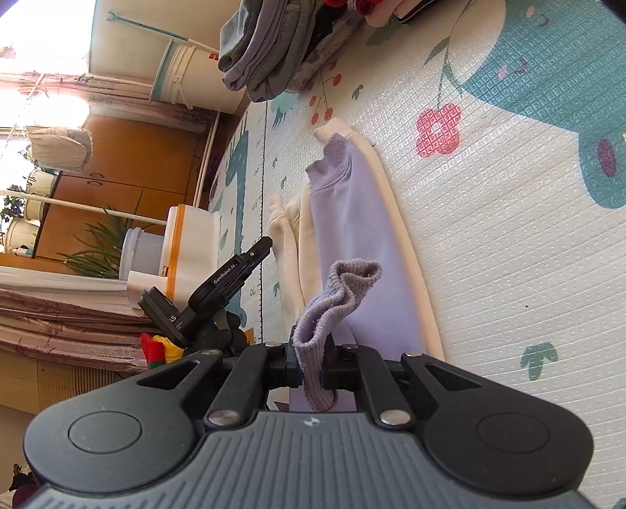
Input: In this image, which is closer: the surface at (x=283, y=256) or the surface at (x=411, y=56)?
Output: The surface at (x=411, y=56).
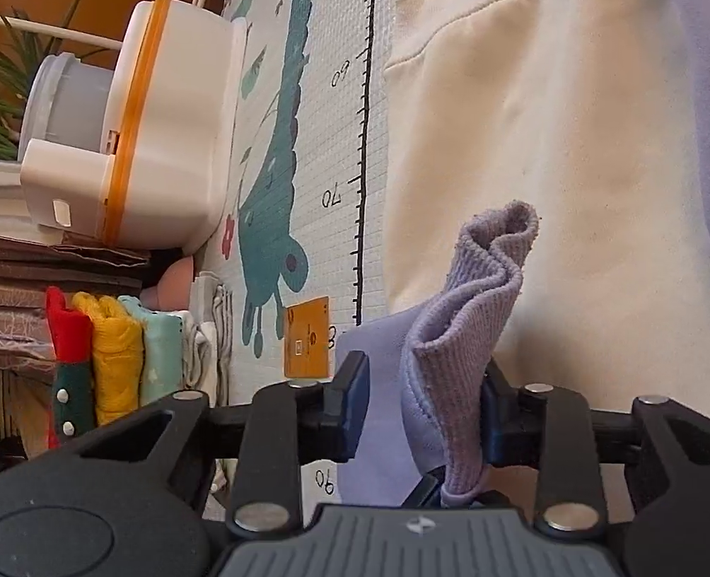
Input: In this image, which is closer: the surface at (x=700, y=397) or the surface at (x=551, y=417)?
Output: The surface at (x=551, y=417).
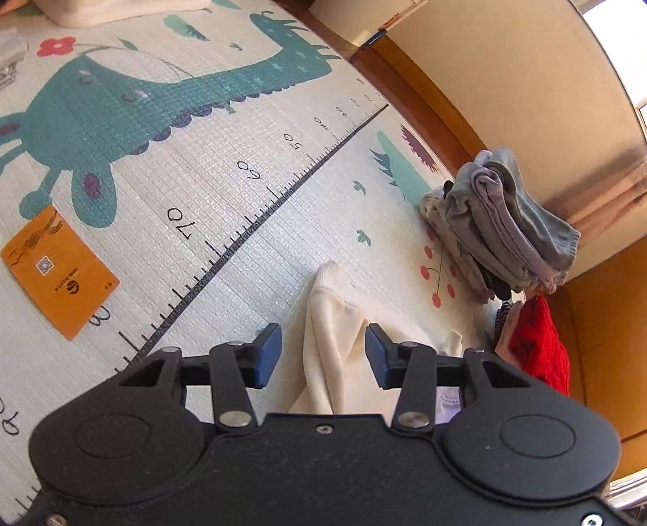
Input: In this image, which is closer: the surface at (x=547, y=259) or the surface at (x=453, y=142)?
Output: The surface at (x=547, y=259).
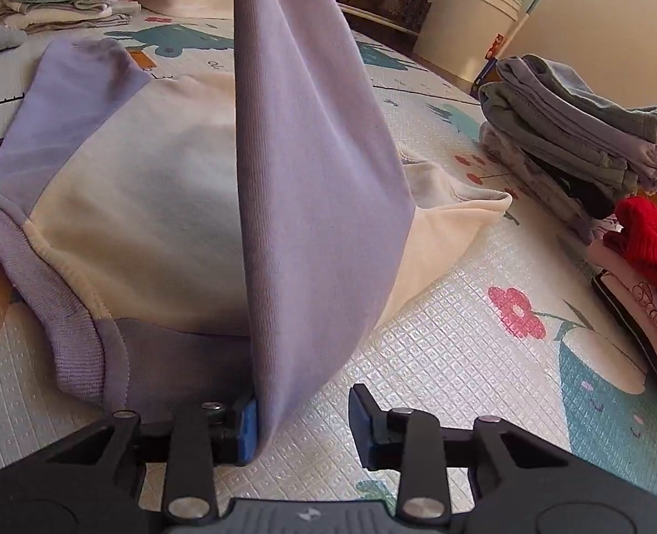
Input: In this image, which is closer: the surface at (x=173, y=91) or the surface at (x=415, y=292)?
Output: The surface at (x=415, y=292).
